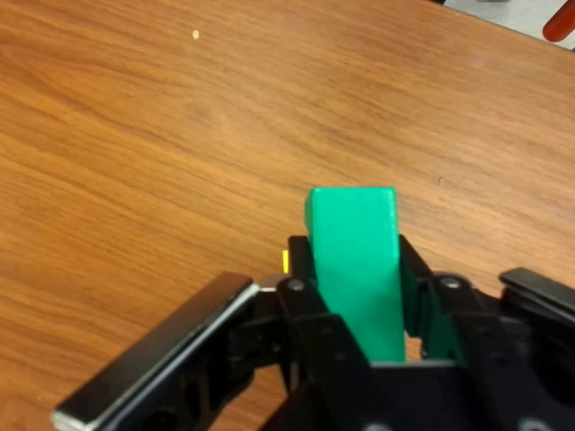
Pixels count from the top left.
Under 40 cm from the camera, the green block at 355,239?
yes
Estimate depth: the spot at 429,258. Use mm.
Approximately 252 mm.
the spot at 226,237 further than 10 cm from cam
yes
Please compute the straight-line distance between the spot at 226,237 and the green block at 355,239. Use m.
Close to 0.11 m.
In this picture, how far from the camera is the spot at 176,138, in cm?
26 cm, roughly.
